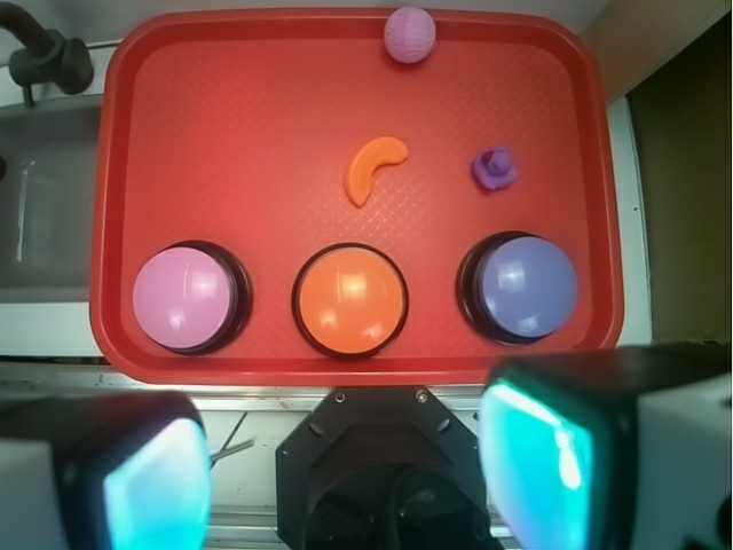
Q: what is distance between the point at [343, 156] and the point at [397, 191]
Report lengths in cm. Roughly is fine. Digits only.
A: 5
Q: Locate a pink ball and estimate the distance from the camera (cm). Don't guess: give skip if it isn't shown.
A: [409, 32], 28cm
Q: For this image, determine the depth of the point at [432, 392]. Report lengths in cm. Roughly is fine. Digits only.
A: 28
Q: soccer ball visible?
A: no
